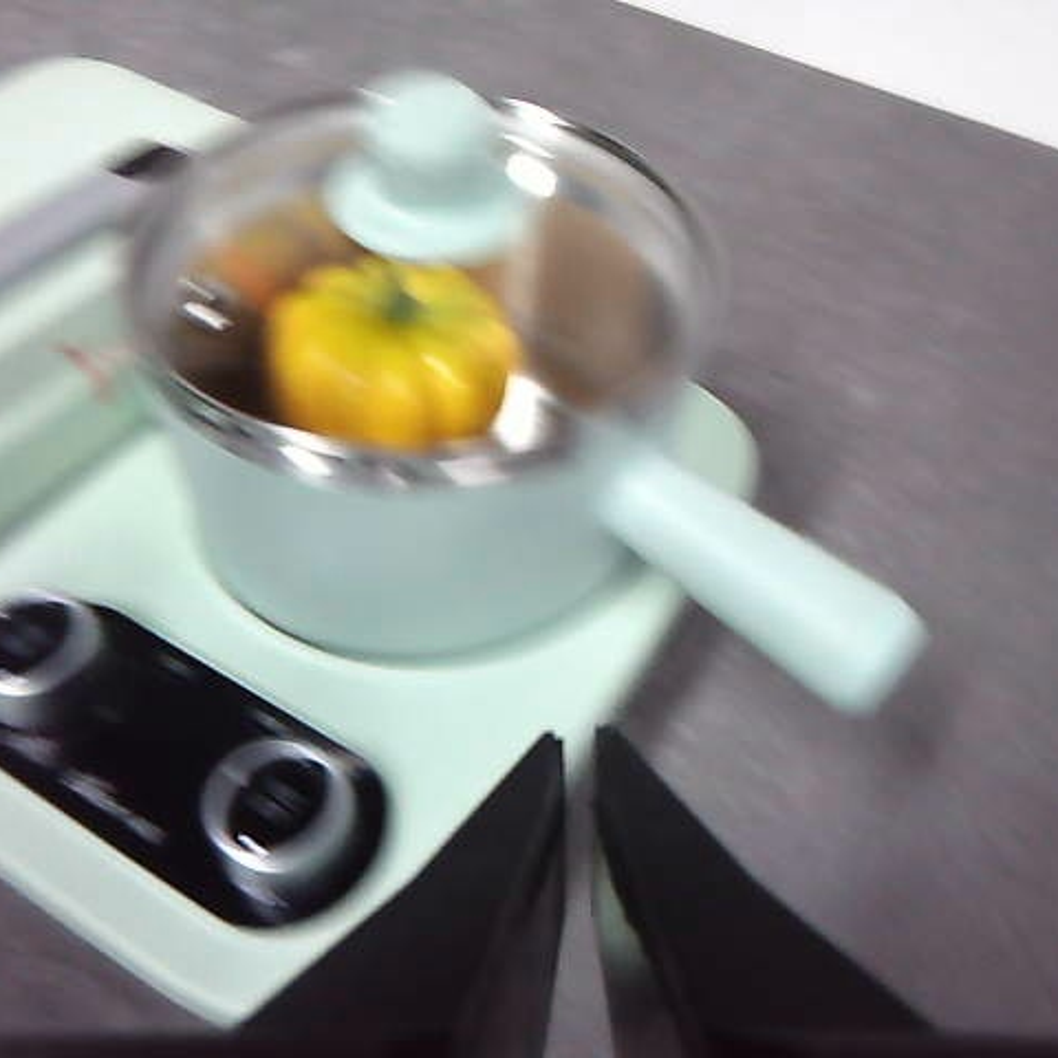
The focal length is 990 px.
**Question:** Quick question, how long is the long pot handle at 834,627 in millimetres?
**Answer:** 83 millimeters.

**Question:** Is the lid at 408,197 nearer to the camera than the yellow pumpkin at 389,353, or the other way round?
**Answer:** The lid.

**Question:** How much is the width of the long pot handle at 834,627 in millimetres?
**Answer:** 28 millimeters.

